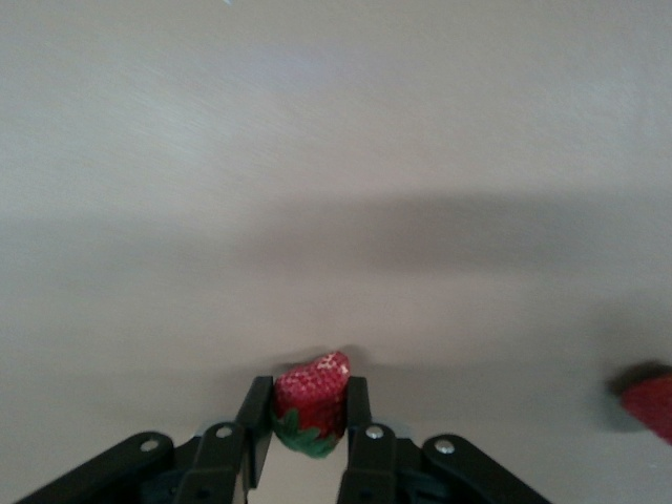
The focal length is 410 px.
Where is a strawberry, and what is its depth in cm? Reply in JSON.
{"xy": [309, 394], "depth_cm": 14.3}
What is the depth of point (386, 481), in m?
0.09
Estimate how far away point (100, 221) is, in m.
0.16
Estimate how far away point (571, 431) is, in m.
0.17
